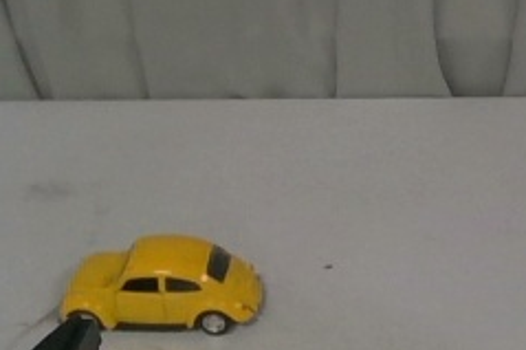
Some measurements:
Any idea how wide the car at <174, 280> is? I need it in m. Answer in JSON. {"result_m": 0.047}
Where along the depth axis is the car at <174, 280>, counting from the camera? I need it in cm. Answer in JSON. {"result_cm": 43.4}
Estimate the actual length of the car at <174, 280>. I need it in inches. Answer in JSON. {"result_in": 3.9}
